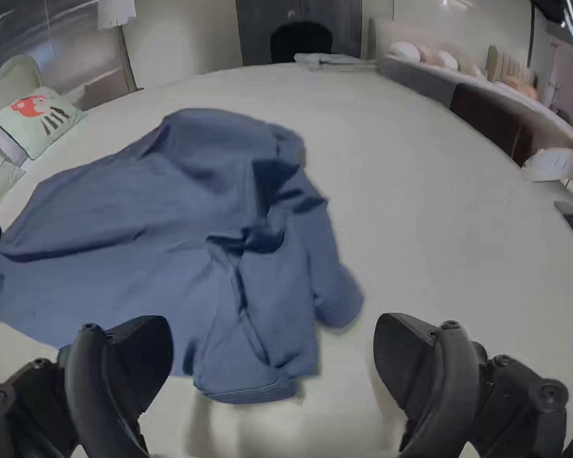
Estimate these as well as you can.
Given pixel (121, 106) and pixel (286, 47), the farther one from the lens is pixel (286, 47).
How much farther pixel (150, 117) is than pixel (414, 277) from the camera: 0.31 m.
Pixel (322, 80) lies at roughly 0.60 m from the camera.
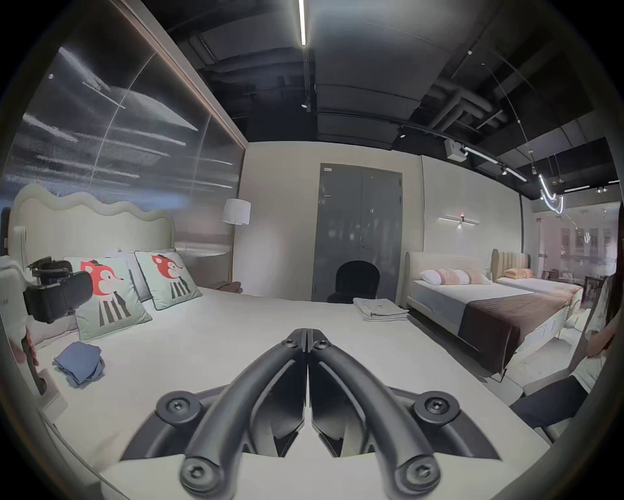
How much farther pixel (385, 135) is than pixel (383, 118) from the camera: 0.45 m.
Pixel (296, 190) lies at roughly 2.92 m from the camera.
